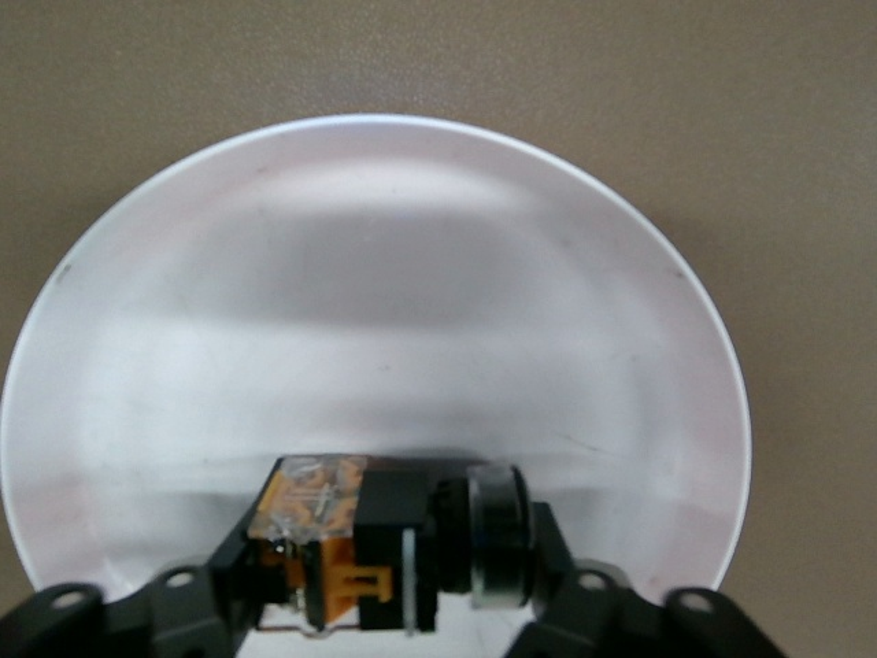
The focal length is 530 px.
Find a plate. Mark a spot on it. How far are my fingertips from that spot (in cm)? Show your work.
Where the fingertips would meet: at (406, 524), depth ≈ 16.4 cm
Plate: at (406, 287), depth ≈ 13.6 cm
Forward = object depth − fingertip depth = 13.6 − 16.4 = -2.8 cm
Right of the fingertips ≈ 0.2 cm
Down from the fingertips ≈ -7.1 cm
Total distance = √(forward² + right² + down²) = √((-2.8)² + 0.2² + (-7.1)²) = 7.6 cm
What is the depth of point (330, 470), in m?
0.139
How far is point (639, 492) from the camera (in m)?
0.153
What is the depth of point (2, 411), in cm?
11.9
